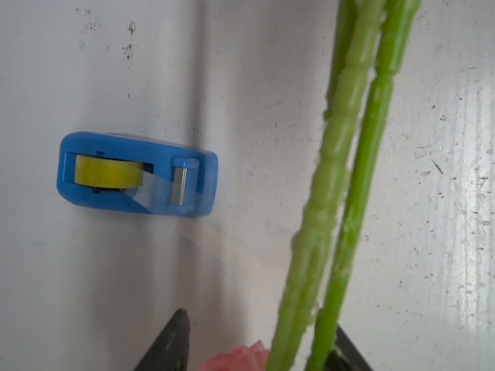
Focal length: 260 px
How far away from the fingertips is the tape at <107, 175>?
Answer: Estimated at 13.8 cm.
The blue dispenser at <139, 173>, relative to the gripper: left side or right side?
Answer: I'd say left.
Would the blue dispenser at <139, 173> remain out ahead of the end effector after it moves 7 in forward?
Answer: No.
